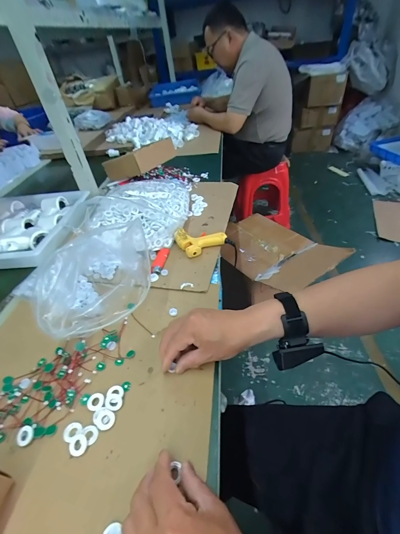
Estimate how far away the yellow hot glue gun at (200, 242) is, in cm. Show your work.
Endpoints: (174, 238), (225, 242)
Actual size ~ 12.2 cm
Size in the image = sqrt((225 - 174)**2 + (242 - 238)**2) = 51 px
Focal length ~ 260 px
Depth = focal length * actual size / size in the image = 260 * 12.2 / 51 = 62.2 cm
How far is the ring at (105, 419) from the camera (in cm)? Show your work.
Endpoints: (104, 408), (104, 431)
Actual size ~ 3.1 cm
Size in the image = 431 - 408 = 23 px
Depth = focal length * actual size / size in the image = 260 * 3.1 / 23 = 35.0 cm
